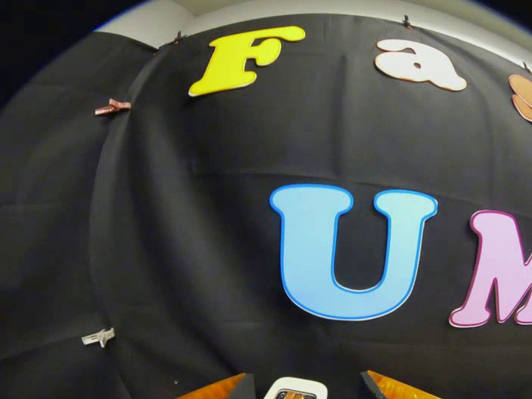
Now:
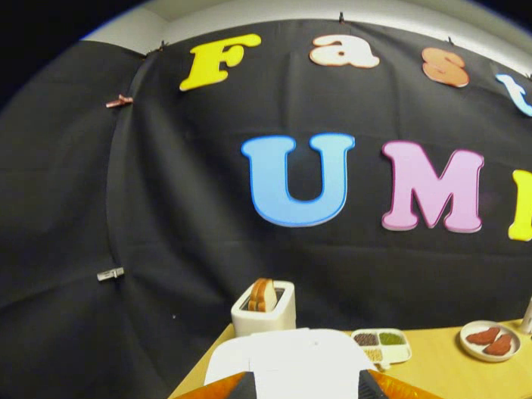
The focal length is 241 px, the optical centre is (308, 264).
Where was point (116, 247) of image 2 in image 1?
[104, 305]
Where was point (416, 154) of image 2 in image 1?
[508, 230]
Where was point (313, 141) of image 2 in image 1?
[380, 199]
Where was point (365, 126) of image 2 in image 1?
[452, 179]
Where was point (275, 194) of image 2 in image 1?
[317, 275]
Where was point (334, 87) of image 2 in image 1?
[410, 112]
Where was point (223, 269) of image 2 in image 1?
[237, 354]
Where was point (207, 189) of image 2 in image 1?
[218, 251]
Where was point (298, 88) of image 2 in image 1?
[360, 108]
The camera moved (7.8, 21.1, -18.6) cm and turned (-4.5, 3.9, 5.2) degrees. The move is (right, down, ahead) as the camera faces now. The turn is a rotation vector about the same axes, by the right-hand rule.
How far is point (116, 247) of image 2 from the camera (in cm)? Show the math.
In image 1: (104, 305)
Lens distortion: too large to triangulate
Estimated depth ~ 64.7 cm
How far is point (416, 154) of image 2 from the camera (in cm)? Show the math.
In image 1: (508, 230)
Lens distortion: too large to triangulate
Estimated depth ~ 60.0 cm
